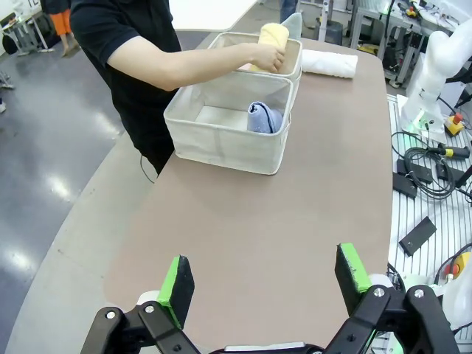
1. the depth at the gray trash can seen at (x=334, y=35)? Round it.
about 214 centimeters
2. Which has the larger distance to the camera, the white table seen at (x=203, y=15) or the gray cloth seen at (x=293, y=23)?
the white table
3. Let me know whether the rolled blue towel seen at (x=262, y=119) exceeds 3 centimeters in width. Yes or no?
yes
